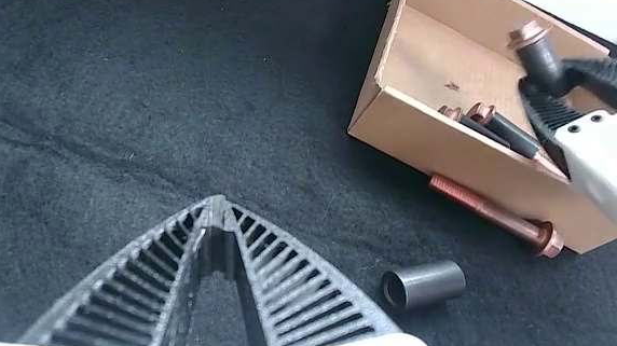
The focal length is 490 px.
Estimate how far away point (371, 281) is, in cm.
22.8
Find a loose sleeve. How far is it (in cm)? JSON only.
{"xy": [425, 285], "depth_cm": 22.2}
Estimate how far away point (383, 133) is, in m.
0.268
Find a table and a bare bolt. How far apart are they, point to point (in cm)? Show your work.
Table: at (90, 44), depth ≈ 24.9 cm
Bare bolt: at (493, 216), depth ≈ 27.1 cm
Gap across the image ≈ 23.3 cm
Depth gap = 27.1 - 24.9 = 2.2 cm
Total distance = sqrt(gap across the image^2 + depth gap^2) = sqrt(23.3^2 + 2.2^2) = 23.4 cm
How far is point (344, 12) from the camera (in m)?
0.343
